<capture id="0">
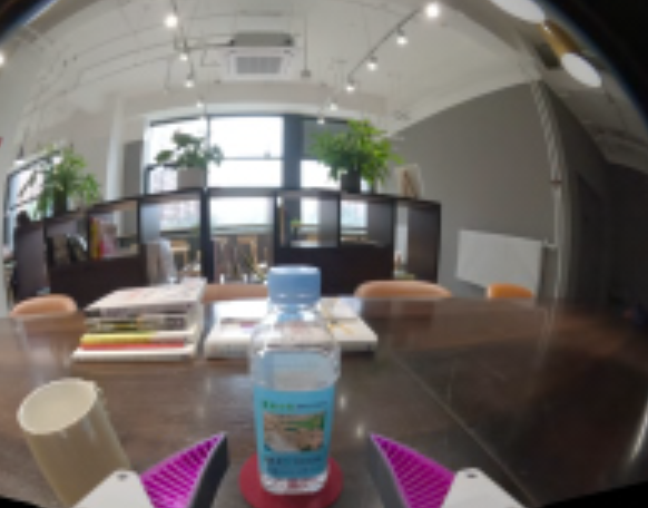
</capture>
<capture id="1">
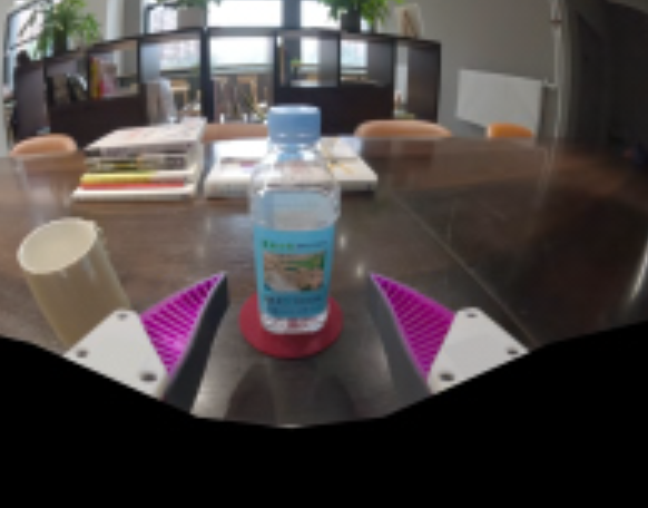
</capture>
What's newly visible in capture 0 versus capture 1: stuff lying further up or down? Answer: up
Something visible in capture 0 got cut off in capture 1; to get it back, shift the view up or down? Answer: up
